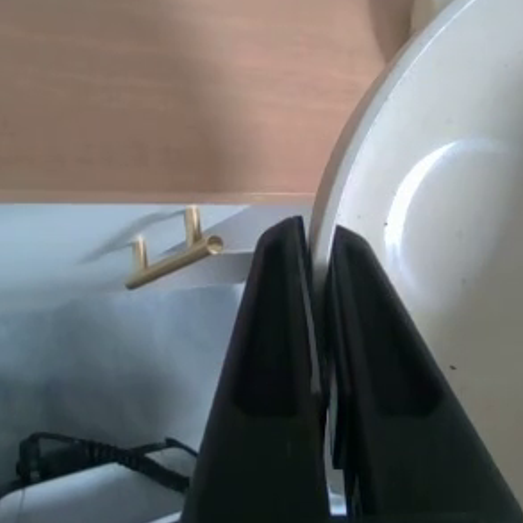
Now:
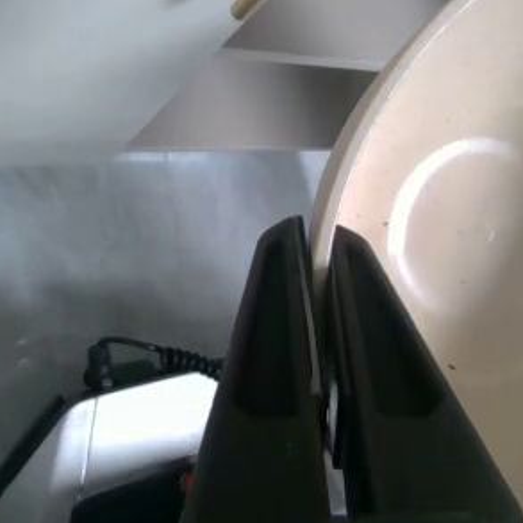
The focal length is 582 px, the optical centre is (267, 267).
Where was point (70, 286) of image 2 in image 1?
[13, 379]
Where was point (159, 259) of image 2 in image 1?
[96, 351]
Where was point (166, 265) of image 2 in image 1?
[103, 355]
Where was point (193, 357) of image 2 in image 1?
[111, 450]
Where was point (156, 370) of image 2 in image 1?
[79, 463]
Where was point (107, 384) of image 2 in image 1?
[35, 476]
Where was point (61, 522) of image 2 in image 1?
out of view
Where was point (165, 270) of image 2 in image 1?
[101, 360]
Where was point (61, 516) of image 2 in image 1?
out of view
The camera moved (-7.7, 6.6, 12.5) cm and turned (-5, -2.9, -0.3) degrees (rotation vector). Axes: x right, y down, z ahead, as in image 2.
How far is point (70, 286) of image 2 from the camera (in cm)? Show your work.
In image 1: (13, 379)
Lens distortion: small
Without the rotation = (13, 379) rotated by (5, 2.9, 0.3) degrees = (50, 324)
Disparity in y = 324 - 286 = 38 px
Pixels from centre = 324 - 267 = 57 px
Depth = (focal length * move down - pixels from centre * move ahead) / disparity = (582 * 6.6 - 57 * 12.5) / 38 = (3841.2 - 712.5) / 38 = 3128.7 / 38 = 82.3 cm
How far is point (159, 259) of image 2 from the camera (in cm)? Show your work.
In image 1: (96, 351)
Lens distortion: small
Without the rotation = (96, 351) rotated by (5, 2.9, 0.3) degrees = (129, 298)
Disparity in y = 298 - 259 = 39 px
Pixels from centre = 298 - 267 = 31 px
Depth = (focal length * move down - pixels from centre * move ahead) / disparity = (582 * 6.6 - 31 * 12.5) / 39 = (3841.2 - 387.5) / 39 = 3453.7 / 39 = 88.6 cm
